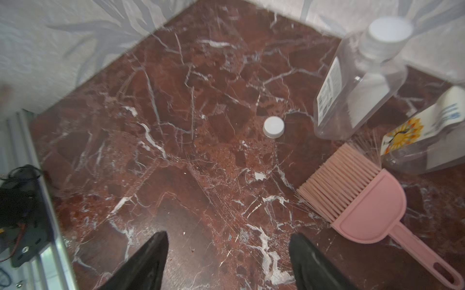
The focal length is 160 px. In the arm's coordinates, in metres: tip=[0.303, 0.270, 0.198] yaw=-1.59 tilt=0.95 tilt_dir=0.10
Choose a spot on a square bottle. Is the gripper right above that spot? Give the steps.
Square bottle: at (352, 87)
Going straight down, the gripper lands at: (247, 238)
Offset right in the image ≈ 0.143 m
Offset up in the image ≈ 0.154 m
Image right, in the arm's axes = (cos(yaw), sin(yaw)) = (cos(-1.59), sin(-1.59)) = (-0.019, -1.000)
Image up, in the arm's axes = (-sin(yaw), cos(yaw)) = (1.000, -0.019)
Move = offset right · image right + offset up · image up = 0.143 · (-0.019, -1.000) + 0.154 · (1.000, -0.019) = (0.151, -0.146) m
Goal = tip + move = (0.303, 0.270) + (0.151, -0.146) = (0.454, 0.124) m
Length of the move = √(0.151² + (-0.146)²) = 0.210 m
Lined up (within 0.02 m)? 0.210 ≥ 0.02, so no
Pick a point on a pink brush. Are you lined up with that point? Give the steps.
Pink brush: at (364, 208)
Going straight down, the gripper lands at: (247, 238)
Offset right in the image ≈ 0.177 m
Offset up in the image ≈ 0.038 m
Image right, in the arm's axes = (cos(yaw), sin(yaw)) = (cos(-1.59), sin(-1.59)) = (-0.019, -1.000)
Image up, in the arm's axes = (-sin(yaw), cos(yaw)) = (1.000, -0.019)
Move = offset right · image right + offset up · image up = 0.177 · (-0.019, -1.000) + 0.038 · (1.000, -0.019) = (0.035, -0.178) m
Goal = tip + move = (0.303, 0.270) + (0.035, -0.178) = (0.338, 0.092) m
Length of the move = √(0.035² + (-0.178)²) = 0.181 m
Lined up (within 0.02 m)? 0.181 ≥ 0.02, so no
